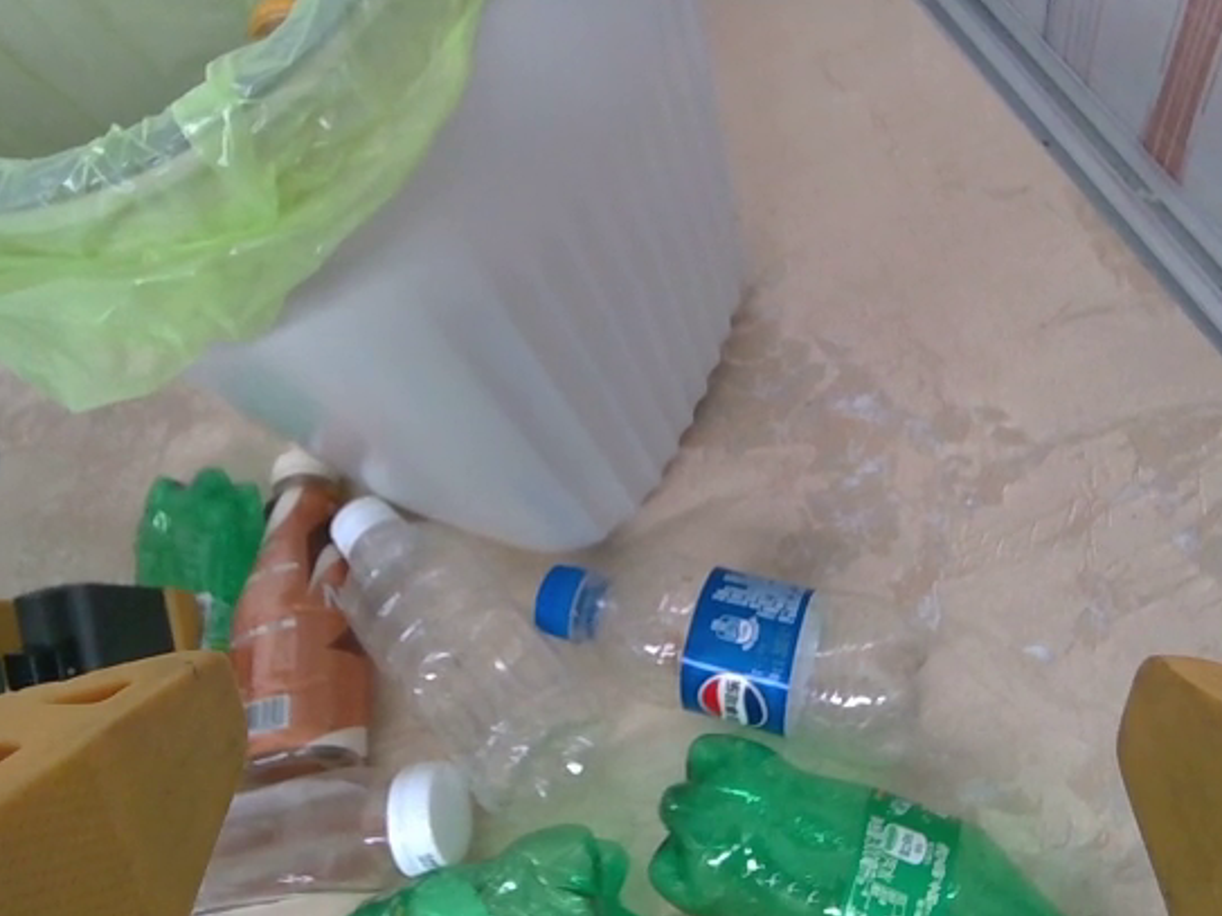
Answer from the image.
<question>Which direction would be a mistaken instruction for sliding from the brown bottle at 302,669 over to the green bottle at 773,842 in this image, right or left?</question>
<answer>left</answer>
<question>If the camera photo were rotated 360 degrees, which side of the green bottle at 773,842 would the white cap at 426,809 appear on: right or left?</question>
<answer>left</answer>
<question>Suppose a calibration error shifted a marker from the brown bottle at 302,669 to the blue-capped bottle at 766,653. In which direction is the shift, right or left?</question>
<answer>right</answer>
<question>If the image were rotated 180 degrees, which side of the blue-capped bottle at 766,653 would the white cap at 426,809 be on, left or right?</question>
<answer>right</answer>
